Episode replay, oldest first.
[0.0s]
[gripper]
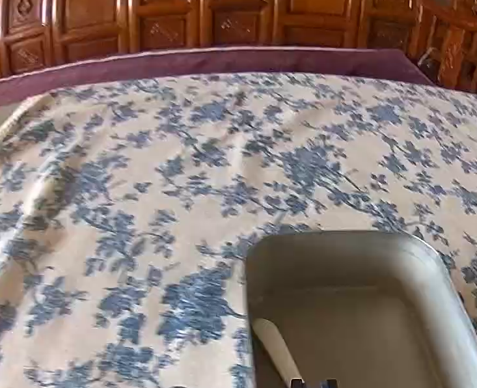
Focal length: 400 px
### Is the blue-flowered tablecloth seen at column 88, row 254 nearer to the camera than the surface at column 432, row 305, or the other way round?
The surface at column 432, row 305, it seems.

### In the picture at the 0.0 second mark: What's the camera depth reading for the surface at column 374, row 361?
Its depth is about 0.222 m.

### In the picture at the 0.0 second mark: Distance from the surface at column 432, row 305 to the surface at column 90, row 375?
It's about 0.224 m.

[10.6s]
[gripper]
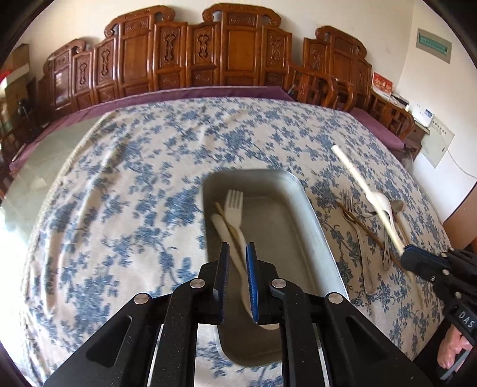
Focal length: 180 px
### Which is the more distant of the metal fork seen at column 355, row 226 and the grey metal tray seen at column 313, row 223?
The metal fork is the more distant one.

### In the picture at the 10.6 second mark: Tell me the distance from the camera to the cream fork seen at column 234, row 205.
I'd estimate 0.241 m.

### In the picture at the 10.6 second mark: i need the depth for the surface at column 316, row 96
The surface at column 316, row 96 sits about 0.759 m away.

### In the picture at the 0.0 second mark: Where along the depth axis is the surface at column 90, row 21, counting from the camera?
It's about 1.171 m away.

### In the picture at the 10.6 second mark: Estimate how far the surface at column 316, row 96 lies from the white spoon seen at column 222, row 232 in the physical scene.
Approximately 0.892 m.

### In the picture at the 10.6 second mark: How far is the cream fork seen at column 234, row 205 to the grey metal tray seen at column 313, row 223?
0.103 m or so.

